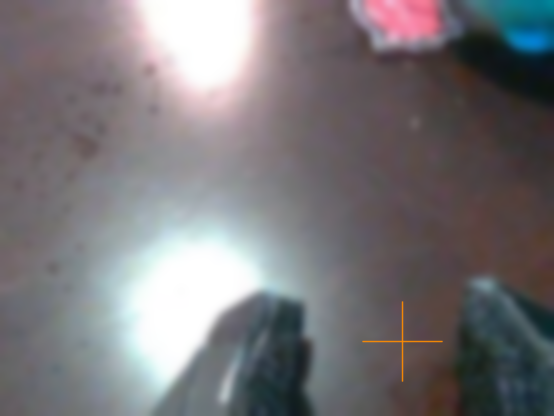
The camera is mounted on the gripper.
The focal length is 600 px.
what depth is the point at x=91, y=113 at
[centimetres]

15.6

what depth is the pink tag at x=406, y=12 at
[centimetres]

18.1

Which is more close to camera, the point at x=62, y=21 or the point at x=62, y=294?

point at x=62, y=294

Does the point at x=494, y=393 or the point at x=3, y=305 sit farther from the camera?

point at x=3, y=305

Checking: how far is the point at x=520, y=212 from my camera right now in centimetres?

13.7

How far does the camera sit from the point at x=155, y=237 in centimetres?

13.2

